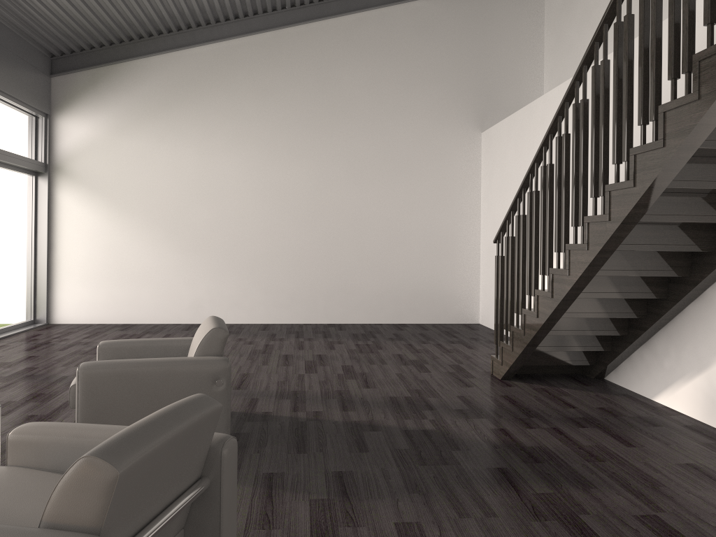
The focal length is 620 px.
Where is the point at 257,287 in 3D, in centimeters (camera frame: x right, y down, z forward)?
(-153, 65, 943)

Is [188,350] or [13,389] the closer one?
[188,350]

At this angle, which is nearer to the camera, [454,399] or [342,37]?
[454,399]

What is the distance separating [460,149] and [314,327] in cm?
358

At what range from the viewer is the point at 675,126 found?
120 inches

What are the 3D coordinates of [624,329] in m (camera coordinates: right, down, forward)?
(2.21, 0.71, 5.13)

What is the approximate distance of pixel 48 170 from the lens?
29.9ft

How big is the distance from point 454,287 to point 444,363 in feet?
11.3

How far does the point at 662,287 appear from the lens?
4580 millimetres

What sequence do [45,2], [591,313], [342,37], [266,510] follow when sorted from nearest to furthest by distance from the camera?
[266,510] → [591,313] → [45,2] → [342,37]

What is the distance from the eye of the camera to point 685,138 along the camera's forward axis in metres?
2.96

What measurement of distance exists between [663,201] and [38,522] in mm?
3520

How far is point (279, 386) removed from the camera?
5291 mm

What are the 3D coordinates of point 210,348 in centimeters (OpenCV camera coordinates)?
(-88, 62, 372)

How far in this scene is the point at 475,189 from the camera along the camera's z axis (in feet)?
31.9

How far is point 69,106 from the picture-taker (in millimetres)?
9178

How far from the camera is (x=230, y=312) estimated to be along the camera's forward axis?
9389 mm

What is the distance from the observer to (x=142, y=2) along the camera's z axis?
808 centimetres

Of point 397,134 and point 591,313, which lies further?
point 397,134

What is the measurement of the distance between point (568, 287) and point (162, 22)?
23.5 feet

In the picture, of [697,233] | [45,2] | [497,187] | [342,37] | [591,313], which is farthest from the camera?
[342,37]

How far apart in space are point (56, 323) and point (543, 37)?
28.4ft

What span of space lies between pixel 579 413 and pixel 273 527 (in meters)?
2.73
